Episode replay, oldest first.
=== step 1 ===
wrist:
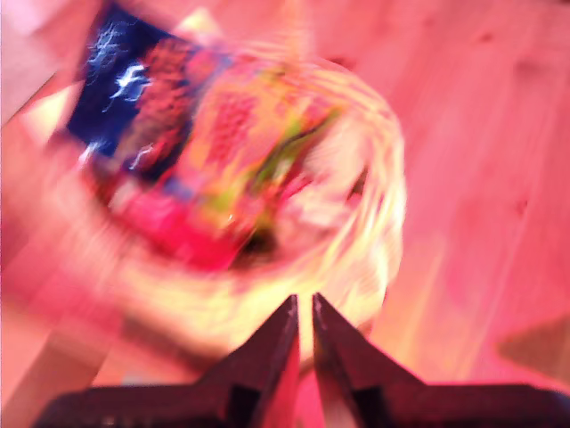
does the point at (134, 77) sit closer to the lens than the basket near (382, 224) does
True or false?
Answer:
false
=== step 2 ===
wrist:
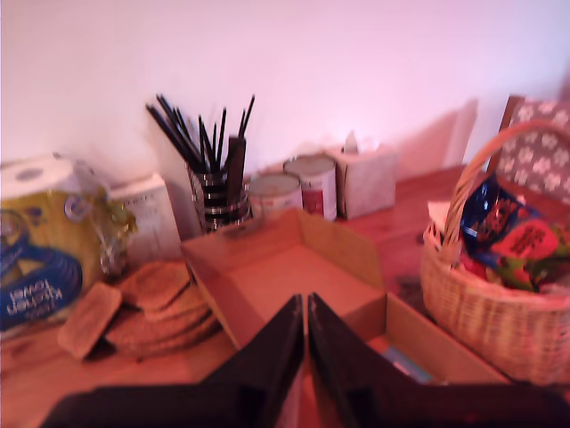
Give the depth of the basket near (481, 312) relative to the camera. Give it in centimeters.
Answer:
about 41.4 cm
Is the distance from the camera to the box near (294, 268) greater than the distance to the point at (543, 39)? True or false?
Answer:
false
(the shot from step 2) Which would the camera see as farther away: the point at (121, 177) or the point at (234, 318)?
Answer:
the point at (121, 177)
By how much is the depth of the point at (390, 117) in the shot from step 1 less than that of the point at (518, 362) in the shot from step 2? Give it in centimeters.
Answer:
19.6 cm
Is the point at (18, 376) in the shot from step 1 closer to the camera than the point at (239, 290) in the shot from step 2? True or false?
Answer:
true
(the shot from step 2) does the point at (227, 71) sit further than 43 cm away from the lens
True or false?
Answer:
true
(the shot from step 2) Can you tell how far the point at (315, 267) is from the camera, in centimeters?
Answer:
about 57.6 cm
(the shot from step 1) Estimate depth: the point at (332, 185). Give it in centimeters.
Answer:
about 21.5 cm
